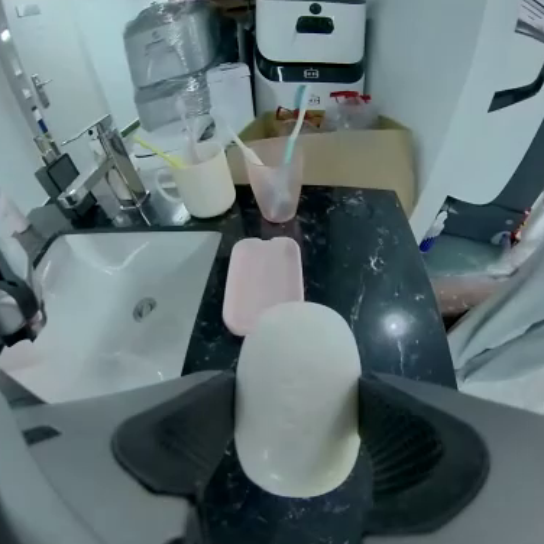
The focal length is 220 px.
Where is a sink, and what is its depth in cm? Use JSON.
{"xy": [115, 319], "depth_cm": 38.9}
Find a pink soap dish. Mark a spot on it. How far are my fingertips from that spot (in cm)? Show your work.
Where the fingertips would meet: pixel (287, 372), depth ≈ 10.7 cm
Pink soap dish: pixel (262, 285), depth ≈ 25.1 cm
Ahead = object depth - fingertip depth = 25.1 - 10.7 = 14.4 cm
Right of the fingertips ≈ -3.7 cm
Down from the fingertips ≈ -3.5 cm
Distance = √(ahead² + right² + down²) = √(14.4² + (-3.7)² + (-3.5)²) = 15.3 cm
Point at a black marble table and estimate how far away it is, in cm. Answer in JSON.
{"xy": [382, 275], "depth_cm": 27.2}
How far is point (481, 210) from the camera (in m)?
0.886
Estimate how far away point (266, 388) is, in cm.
8.4
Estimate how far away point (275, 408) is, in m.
0.080
